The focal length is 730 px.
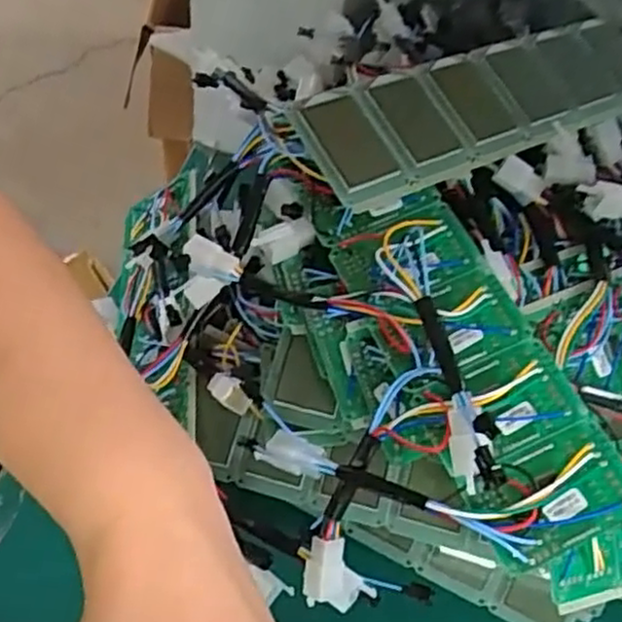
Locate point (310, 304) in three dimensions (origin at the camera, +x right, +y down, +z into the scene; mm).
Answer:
(-1, -4, 395)

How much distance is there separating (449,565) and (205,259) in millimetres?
240

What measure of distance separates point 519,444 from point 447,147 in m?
0.19

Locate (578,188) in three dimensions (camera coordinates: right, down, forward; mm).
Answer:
(163, -75, 441)

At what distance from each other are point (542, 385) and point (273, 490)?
0.18 metres

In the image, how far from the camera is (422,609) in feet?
1.44

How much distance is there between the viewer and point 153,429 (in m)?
0.25

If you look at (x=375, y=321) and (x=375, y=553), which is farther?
(x=375, y=553)

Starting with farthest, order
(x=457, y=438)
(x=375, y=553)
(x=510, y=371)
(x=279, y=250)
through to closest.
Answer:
(x=375, y=553) > (x=279, y=250) > (x=510, y=371) > (x=457, y=438)

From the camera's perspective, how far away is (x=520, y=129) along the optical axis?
472 millimetres

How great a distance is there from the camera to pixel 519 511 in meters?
0.33

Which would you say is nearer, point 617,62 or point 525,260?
point 525,260

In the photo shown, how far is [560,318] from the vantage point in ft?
1.39

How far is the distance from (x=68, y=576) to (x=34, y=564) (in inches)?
0.94

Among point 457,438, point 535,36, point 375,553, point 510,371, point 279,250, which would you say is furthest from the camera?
point 535,36

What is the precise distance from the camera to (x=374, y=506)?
440mm

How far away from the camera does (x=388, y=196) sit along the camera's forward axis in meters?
0.42

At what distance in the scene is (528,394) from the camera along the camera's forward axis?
1.198ft

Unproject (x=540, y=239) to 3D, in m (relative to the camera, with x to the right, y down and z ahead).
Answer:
(0.143, -0.044, 0.454)

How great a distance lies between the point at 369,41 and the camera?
0.57m

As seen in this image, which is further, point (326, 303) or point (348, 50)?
point (348, 50)

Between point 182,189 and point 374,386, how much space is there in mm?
276

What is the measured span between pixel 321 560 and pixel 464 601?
0.13 meters
